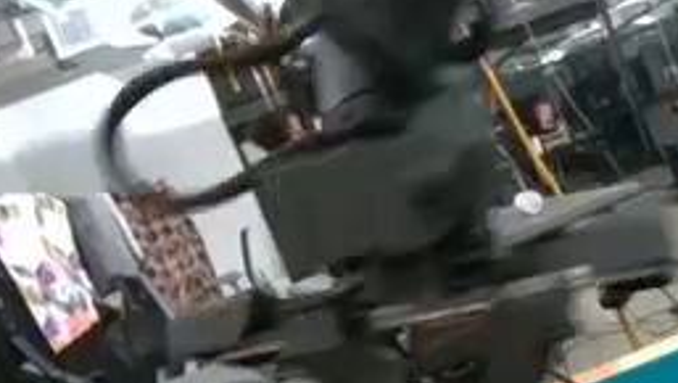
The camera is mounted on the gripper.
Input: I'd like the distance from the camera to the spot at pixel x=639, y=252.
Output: about 26.8 cm
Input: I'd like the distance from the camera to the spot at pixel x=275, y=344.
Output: about 30.6 cm
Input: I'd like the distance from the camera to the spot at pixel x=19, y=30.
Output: about 480.4 cm
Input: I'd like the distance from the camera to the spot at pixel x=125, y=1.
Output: about 482.4 cm
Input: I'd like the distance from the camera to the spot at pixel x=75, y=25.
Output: about 481.6 cm
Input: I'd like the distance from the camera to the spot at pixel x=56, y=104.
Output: about 480.8 cm
